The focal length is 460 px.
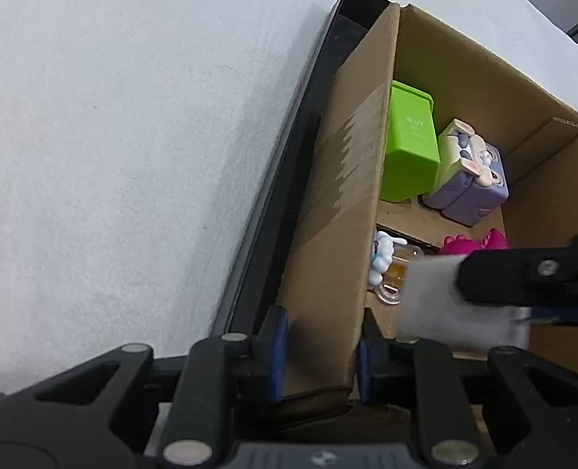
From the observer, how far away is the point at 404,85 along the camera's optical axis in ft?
0.768

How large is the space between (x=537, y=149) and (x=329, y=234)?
177 mm

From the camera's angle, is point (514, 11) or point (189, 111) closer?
point (189, 111)

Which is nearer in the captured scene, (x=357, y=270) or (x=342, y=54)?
(x=357, y=270)

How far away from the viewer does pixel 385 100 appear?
0.162 m

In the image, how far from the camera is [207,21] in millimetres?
272

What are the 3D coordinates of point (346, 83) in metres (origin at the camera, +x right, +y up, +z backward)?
(0.029, 0.075, -0.219)

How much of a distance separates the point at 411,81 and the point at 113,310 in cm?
19.6

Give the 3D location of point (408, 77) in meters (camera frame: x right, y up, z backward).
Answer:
(0.066, 0.088, -0.239)

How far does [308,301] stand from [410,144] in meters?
0.105

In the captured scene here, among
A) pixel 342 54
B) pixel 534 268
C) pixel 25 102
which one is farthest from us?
pixel 342 54

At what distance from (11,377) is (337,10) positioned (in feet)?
0.975

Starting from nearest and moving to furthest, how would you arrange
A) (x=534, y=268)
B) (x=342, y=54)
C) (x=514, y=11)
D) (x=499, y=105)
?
(x=534, y=268) → (x=499, y=105) → (x=342, y=54) → (x=514, y=11)

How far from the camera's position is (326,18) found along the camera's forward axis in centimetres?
31.7

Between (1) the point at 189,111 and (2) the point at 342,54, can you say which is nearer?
(1) the point at 189,111

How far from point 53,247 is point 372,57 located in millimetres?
167

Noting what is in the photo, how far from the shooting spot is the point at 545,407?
0.213 ft

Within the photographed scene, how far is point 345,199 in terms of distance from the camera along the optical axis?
162 millimetres

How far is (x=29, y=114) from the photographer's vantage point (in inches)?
7.89

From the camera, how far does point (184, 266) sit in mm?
209

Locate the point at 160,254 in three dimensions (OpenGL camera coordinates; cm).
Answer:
(-6.0, -1.0, -20.6)

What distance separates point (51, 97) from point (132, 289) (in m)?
0.111

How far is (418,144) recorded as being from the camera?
0.725 ft
